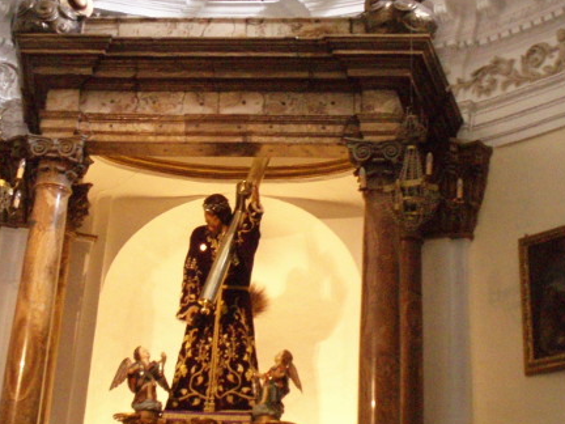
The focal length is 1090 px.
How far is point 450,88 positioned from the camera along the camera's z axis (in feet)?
27.2

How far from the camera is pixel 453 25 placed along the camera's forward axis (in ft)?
28.9

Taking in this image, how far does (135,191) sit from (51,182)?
8.79ft

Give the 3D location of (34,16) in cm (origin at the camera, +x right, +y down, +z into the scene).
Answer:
(-180, -141, 782)

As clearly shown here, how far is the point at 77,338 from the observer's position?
9.59 meters

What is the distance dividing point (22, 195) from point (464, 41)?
379 centimetres

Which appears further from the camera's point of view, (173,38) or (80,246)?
(80,246)

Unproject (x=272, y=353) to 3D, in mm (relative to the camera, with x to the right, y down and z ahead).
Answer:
(-93, 1327, 10313)

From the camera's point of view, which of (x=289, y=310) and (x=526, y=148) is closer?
(x=526, y=148)

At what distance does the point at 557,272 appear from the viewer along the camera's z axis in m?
7.83

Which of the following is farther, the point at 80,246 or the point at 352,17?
the point at 80,246

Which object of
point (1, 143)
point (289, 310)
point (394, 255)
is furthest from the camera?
point (289, 310)

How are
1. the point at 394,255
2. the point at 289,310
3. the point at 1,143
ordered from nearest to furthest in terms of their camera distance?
the point at 394,255 < the point at 1,143 < the point at 289,310

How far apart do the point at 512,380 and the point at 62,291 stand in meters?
3.55

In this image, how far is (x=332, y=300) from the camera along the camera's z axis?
33.9ft

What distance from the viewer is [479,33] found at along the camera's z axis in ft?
28.8

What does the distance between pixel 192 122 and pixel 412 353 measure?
2.26 m

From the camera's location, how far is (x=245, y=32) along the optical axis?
7821 millimetres

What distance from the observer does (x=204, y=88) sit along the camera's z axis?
25.5ft

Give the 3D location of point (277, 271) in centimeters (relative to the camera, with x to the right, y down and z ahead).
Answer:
(-4, 57, 1056)

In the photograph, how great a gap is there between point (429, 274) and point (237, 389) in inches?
66.6

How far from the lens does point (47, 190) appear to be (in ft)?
24.9

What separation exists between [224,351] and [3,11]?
134 inches
